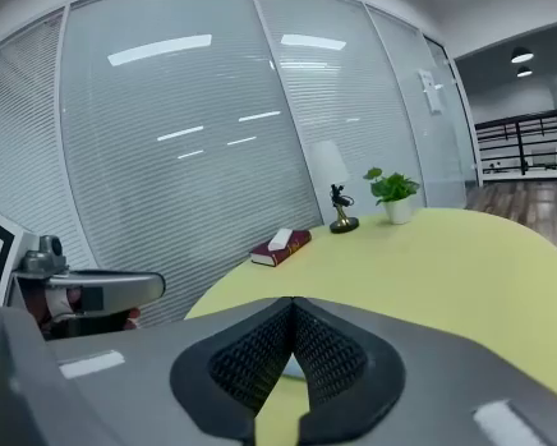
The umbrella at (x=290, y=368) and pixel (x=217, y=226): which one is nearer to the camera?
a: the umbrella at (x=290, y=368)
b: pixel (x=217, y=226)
a
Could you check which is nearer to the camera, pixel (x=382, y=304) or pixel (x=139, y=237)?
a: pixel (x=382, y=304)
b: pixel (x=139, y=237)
a
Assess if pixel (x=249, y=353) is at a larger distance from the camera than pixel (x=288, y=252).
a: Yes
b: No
b
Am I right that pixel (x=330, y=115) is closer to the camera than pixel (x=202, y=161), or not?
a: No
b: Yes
a
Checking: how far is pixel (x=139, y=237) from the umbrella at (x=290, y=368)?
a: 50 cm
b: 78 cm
b
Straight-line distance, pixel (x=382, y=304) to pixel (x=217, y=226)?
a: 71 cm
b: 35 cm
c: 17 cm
a
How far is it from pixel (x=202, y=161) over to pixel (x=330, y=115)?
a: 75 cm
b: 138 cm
a
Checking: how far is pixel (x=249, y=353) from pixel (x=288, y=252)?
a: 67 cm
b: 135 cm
a
